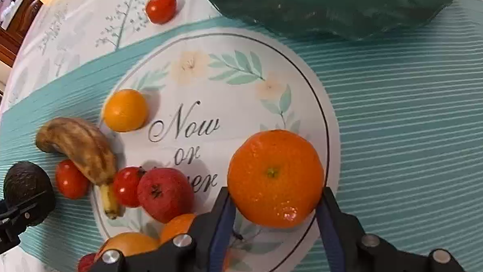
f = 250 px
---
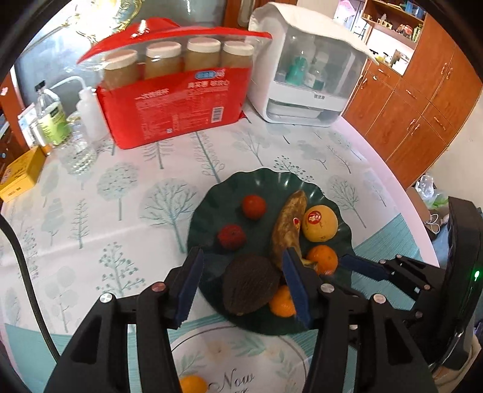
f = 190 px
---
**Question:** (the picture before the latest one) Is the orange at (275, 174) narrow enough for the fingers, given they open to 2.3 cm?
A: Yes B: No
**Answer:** B

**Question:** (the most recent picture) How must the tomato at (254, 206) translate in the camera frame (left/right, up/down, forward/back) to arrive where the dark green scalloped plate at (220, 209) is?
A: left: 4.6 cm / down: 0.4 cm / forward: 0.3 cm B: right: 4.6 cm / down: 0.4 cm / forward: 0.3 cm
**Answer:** A

